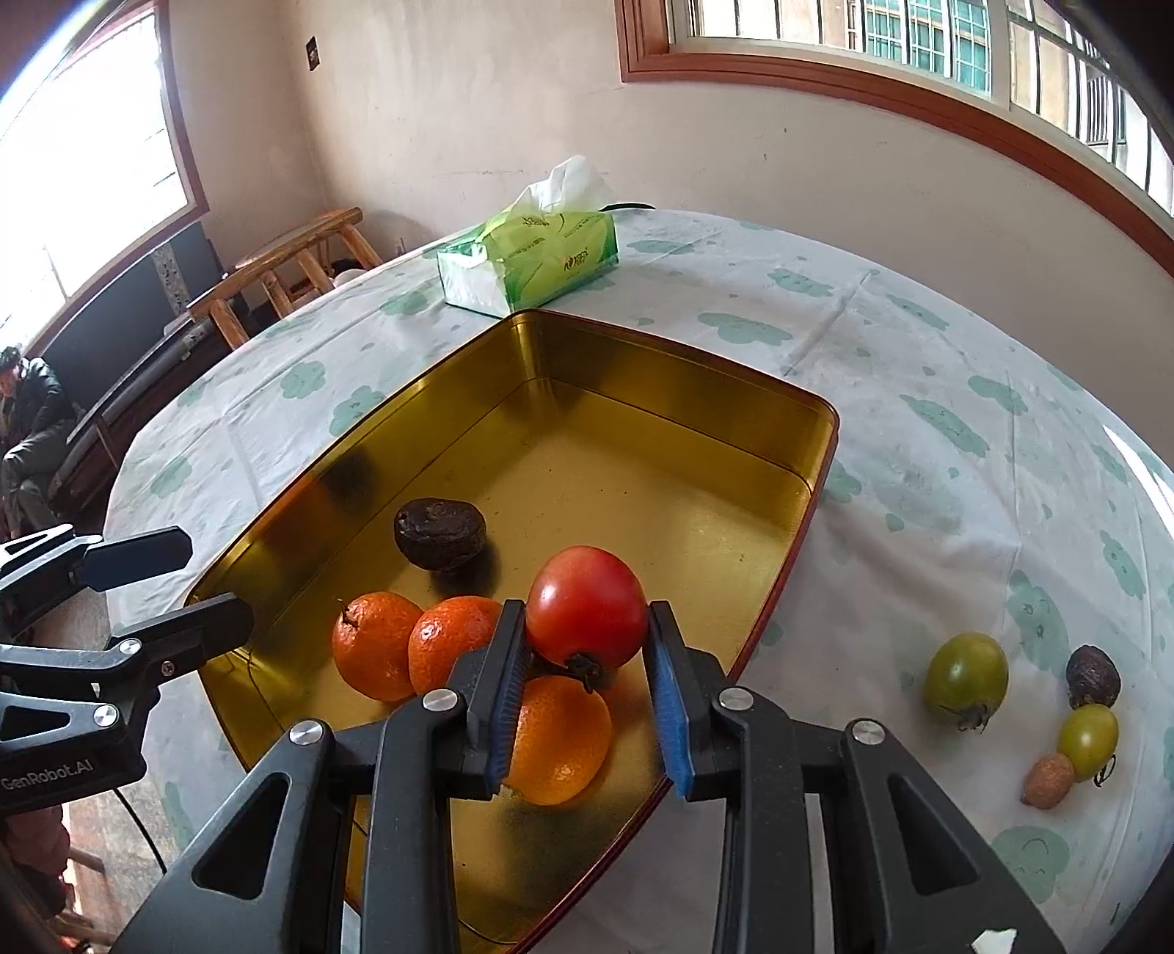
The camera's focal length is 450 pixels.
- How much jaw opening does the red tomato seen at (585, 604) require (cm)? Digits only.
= 3.0
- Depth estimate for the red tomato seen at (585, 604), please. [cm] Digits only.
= 10.3
